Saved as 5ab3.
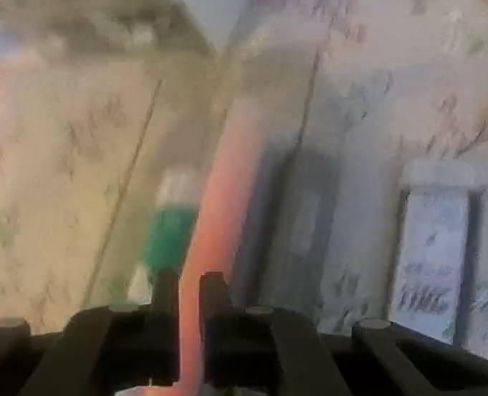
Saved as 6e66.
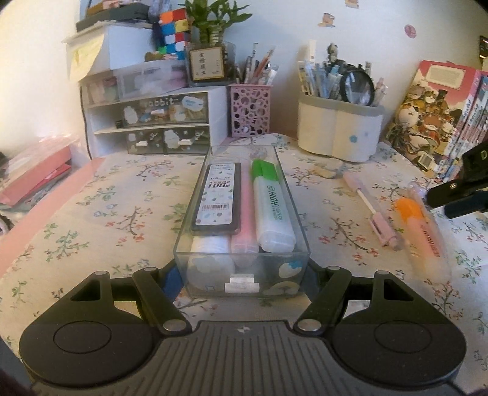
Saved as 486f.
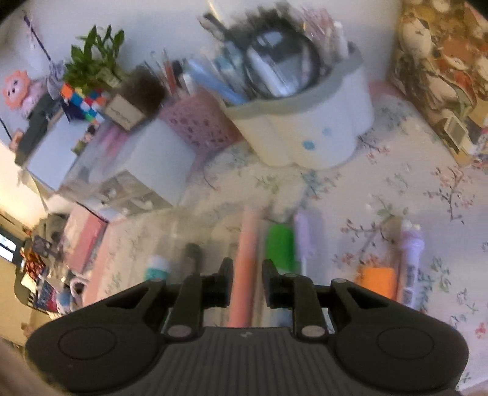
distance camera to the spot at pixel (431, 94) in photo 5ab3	8 inches.
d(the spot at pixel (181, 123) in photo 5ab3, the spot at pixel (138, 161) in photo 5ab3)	1 inch.
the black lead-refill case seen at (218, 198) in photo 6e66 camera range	6 inches.
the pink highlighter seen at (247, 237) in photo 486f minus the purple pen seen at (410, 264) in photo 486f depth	3 inches.
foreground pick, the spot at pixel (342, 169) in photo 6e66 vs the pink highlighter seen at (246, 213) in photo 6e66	The pink highlighter seen at (246, 213) in photo 6e66.
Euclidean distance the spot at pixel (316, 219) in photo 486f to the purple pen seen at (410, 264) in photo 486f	4 inches.
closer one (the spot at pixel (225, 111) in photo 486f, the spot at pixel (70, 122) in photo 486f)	The spot at pixel (225, 111) in photo 486f.
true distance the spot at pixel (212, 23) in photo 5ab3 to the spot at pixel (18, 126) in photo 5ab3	6 inches.
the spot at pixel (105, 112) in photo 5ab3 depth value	11 inches.
